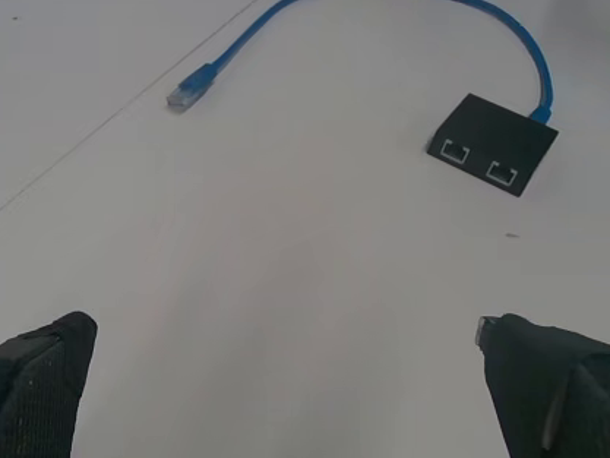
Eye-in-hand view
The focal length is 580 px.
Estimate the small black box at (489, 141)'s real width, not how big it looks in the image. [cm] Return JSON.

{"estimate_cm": 5.0}

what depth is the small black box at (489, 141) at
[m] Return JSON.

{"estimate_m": 0.294}

